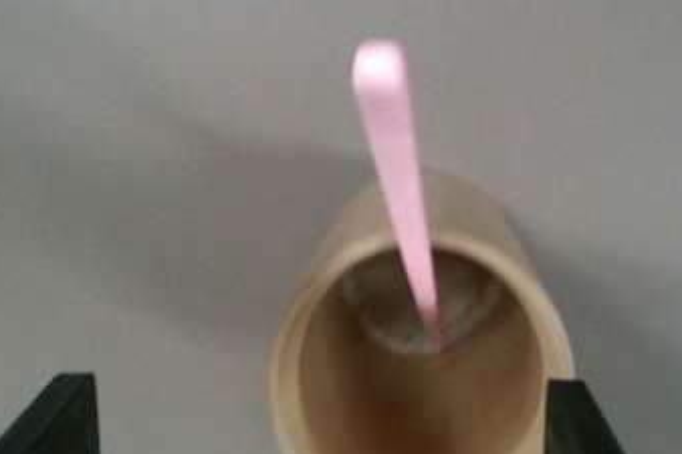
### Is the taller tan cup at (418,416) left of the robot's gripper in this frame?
no

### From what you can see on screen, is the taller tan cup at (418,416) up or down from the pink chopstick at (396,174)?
down

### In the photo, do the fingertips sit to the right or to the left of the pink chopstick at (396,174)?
left

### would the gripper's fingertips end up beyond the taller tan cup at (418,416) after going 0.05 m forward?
no

